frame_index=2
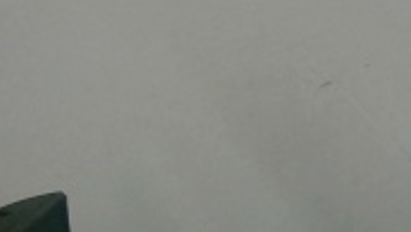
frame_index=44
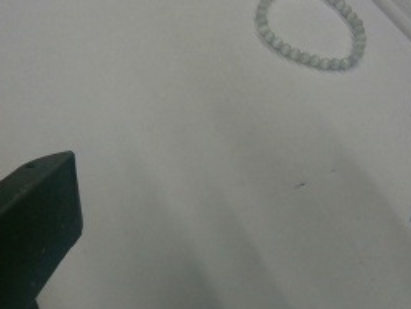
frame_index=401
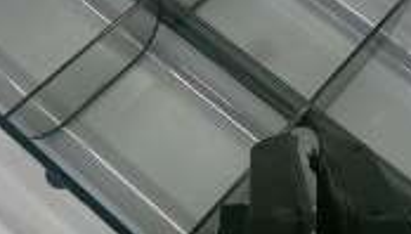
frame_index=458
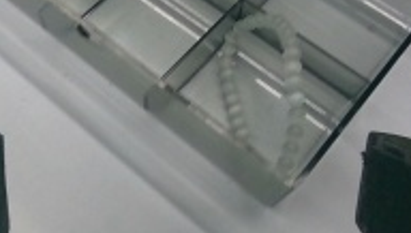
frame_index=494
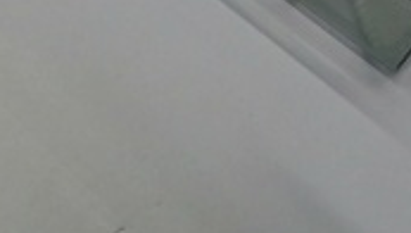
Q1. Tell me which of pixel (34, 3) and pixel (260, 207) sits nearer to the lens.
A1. pixel (260, 207)

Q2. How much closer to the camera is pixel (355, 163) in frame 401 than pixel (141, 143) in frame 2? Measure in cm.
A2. 8.8

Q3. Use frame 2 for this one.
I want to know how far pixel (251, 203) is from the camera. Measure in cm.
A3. 16.1

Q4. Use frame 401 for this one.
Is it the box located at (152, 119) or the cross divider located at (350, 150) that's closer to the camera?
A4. cross divider

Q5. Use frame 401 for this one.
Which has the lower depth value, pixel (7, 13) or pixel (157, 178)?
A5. pixel (157, 178)

